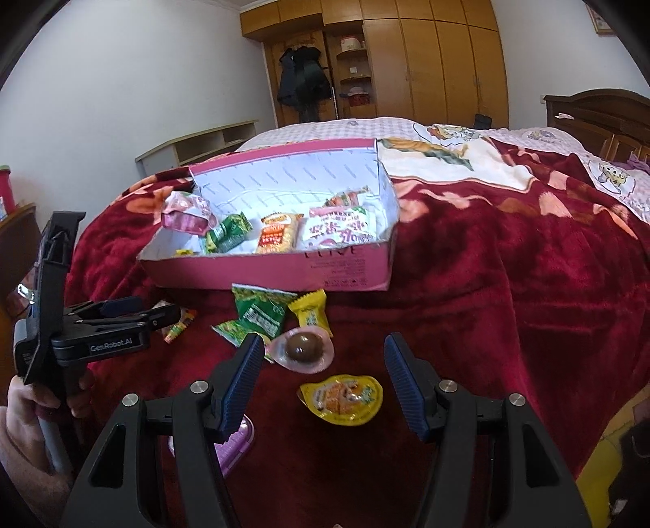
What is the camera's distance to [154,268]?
23.1 centimetres

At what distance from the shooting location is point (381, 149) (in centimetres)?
62.8

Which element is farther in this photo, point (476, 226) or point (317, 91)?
point (317, 91)

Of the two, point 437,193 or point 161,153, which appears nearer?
point 437,193

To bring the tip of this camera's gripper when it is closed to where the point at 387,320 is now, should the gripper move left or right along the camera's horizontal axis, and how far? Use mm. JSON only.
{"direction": "right", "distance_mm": 47}

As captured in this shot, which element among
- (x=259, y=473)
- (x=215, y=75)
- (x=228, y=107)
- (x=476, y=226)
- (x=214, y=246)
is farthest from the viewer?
(x=228, y=107)

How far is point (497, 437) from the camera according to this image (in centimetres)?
5.3

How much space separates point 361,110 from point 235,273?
305.7cm

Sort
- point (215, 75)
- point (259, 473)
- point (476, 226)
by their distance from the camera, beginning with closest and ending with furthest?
point (259, 473) < point (476, 226) < point (215, 75)

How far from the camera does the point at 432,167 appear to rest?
47.4 centimetres

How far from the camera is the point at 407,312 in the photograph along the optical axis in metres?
0.19

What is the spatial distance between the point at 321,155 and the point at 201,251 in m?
0.19

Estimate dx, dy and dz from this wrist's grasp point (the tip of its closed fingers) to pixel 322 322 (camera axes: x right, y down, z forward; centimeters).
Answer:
(-0.4, 0.2, 6.3)

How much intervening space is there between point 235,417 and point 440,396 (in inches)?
2.73

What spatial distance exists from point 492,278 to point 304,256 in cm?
15.1

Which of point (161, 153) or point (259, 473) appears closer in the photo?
point (259, 473)

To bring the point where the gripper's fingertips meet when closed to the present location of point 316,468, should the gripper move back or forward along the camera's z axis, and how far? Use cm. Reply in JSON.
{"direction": "back", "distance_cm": 2.0}

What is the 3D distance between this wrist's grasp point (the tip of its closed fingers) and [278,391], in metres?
0.06

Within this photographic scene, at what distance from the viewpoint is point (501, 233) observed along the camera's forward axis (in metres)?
0.22

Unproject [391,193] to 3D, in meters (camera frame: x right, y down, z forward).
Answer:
(0.066, -0.081, 0.239)

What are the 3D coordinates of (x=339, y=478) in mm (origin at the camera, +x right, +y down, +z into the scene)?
(7, 113, 103)

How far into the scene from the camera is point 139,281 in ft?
0.90

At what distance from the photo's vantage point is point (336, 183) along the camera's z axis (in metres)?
0.31

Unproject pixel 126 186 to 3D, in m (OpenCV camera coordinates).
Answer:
(-1.289, -0.563, 1.165)

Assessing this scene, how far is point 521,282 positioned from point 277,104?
373.2cm

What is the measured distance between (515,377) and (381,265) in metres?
0.13

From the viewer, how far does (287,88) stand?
2600mm
